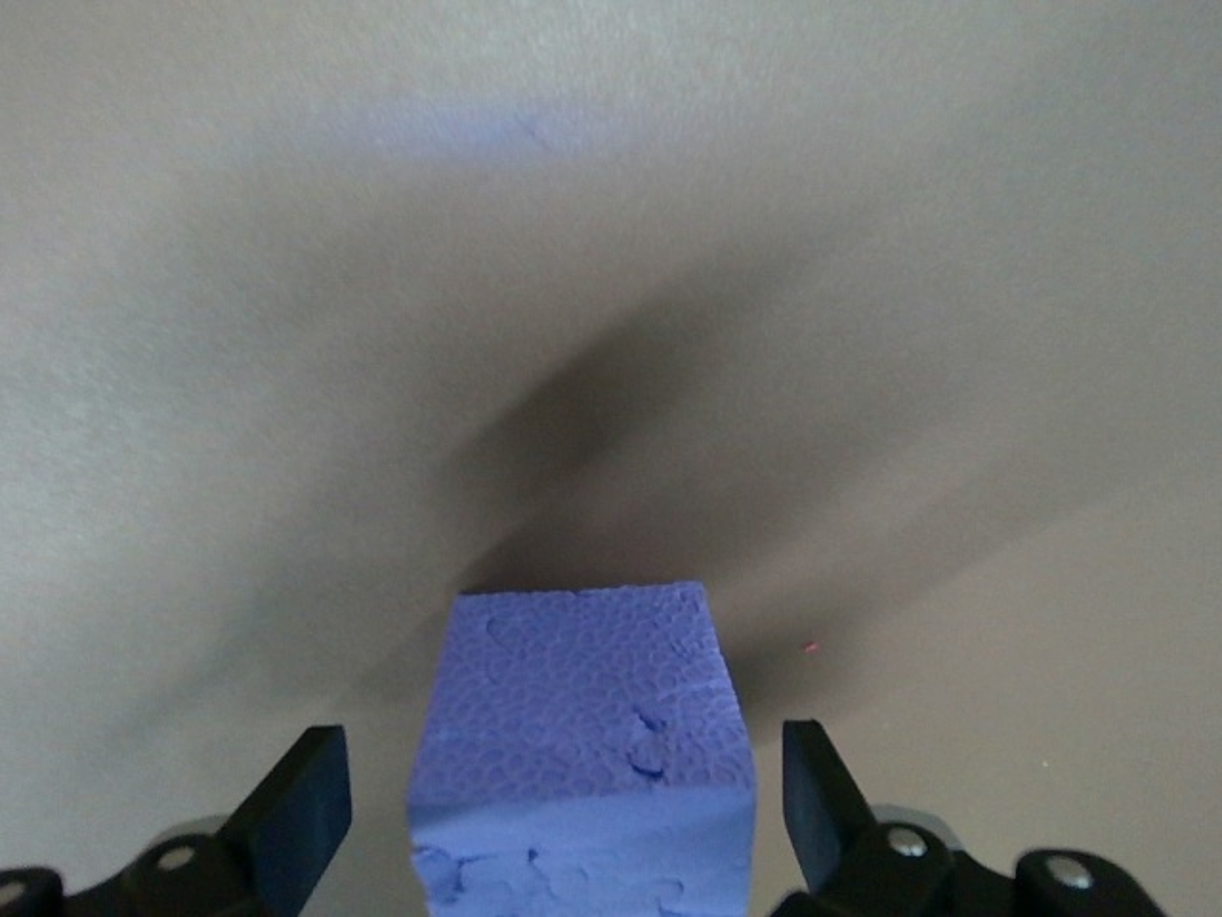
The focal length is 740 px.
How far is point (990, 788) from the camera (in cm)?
20.9
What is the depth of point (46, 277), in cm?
13.8
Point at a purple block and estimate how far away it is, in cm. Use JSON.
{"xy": [583, 778], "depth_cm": 12.7}
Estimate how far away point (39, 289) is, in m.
0.139
